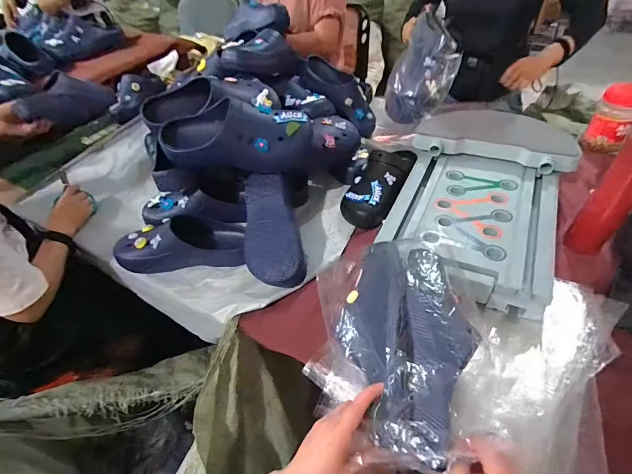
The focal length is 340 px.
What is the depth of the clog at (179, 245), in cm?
69.2
